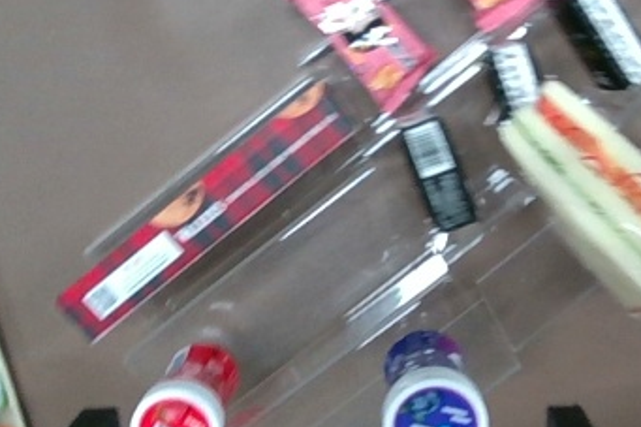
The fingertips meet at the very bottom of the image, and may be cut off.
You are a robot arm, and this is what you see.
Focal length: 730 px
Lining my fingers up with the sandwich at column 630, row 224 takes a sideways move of fourteen centimetres right.
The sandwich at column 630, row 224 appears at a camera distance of thirty-seven centimetres.
